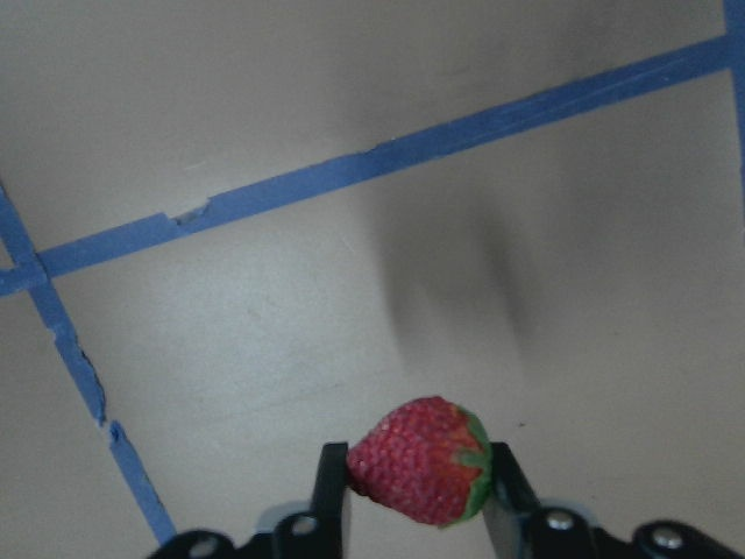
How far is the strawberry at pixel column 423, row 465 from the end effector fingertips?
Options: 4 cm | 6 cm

4 cm

